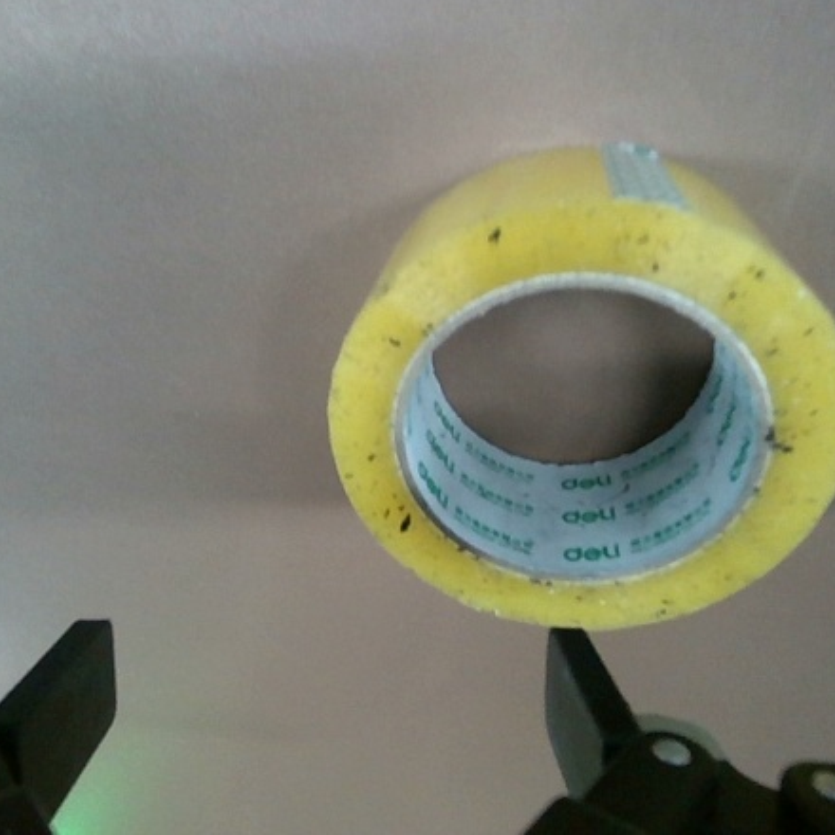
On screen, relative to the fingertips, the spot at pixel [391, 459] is higher.
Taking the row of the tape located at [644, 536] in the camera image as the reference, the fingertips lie below it.
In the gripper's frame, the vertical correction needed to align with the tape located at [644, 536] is 2 centimetres up.
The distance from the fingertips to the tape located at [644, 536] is 8 centimetres.
